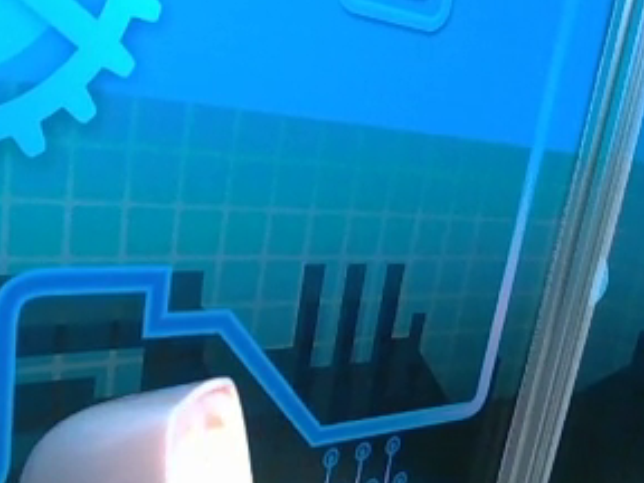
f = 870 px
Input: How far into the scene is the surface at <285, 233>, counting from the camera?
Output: About 64.1 cm from the camera.
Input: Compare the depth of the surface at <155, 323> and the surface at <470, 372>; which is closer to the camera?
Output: The surface at <155, 323> is in front.
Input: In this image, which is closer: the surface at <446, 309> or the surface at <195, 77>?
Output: The surface at <195, 77>, by the look of it.
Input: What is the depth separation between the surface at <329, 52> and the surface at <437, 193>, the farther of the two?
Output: 10.2 cm more distance.
